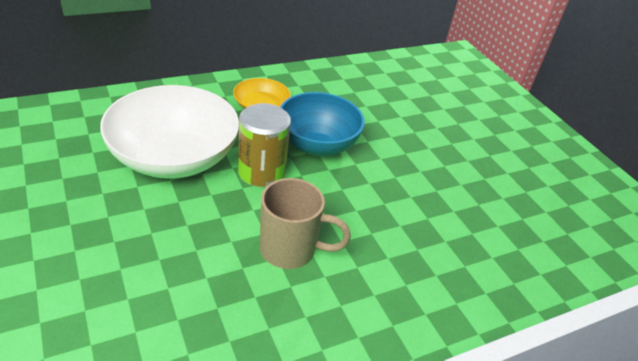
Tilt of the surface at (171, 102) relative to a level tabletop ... 59 degrees
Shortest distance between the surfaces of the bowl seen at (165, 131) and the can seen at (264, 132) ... 0.7 cm
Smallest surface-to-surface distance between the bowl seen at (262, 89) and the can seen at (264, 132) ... 9.8 cm
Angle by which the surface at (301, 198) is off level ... 89 degrees
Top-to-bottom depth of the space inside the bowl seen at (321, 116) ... 5.6 cm
